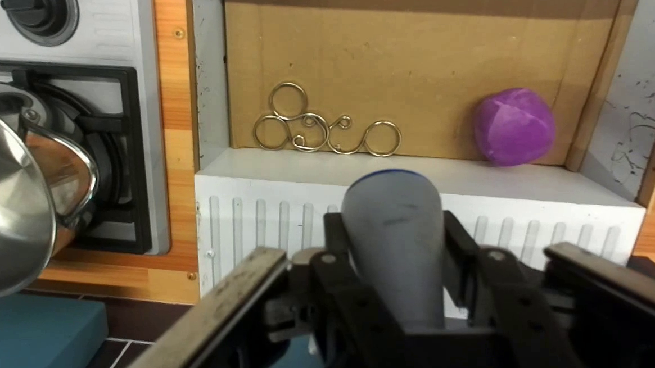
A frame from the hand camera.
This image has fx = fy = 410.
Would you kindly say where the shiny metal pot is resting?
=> The metal pot is on the stove, over the black grate.
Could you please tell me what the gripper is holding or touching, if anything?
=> A grey, rounded cylindrical object
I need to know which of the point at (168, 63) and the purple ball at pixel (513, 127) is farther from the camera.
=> Of the point at (168, 63) and the purple ball at pixel (513, 127), the more remote from the camera is the purple ball at pixel (513, 127).
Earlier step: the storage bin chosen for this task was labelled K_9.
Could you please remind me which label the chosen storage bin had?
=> The chosen storage bin was labelled K_9.
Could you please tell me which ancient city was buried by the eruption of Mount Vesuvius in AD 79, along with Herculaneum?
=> Pompeii
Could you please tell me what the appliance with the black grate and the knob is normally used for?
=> It is a stove, normally used for cooking food.
